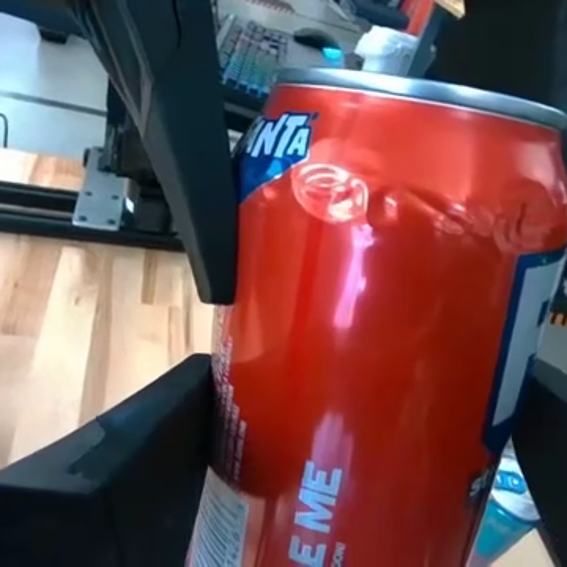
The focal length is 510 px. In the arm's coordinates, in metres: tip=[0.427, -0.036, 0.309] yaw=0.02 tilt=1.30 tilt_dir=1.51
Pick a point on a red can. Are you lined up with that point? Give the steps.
Red can: at (407, 205)
Going straight down, the gripper lands: below the image
Offset right in the image ~ -0.011 m
Offset up in the image ~ -0.014 m, ignoring height (the point only appears above the landing spot because of the viewpoint)
Image right, in the arm's axes = (cos(yaw), sin(yaw)) = (cos(0.02), sin(0.02)) = (1.000, 0.020)
Image up, in the arm's axes = (-sin(yaw), cos(yaw)) = (-0.020, 1.000)
Move = offset right * image right + offset up * image up = -0.011 * (1.000, 0.020) + (-0.014) * (-0.020, 1.000) = (-0.011, -0.014) m
New position = tip + move = (0.427, -0.036) + (-0.011, -0.014) = (0.416, -0.050) m
Length of the move = sqrt((-0.011)**2 + (-0.014)**2) = 0.018 m
Lined up (within 0.02 m)? 0.018 < 0.02, so yes
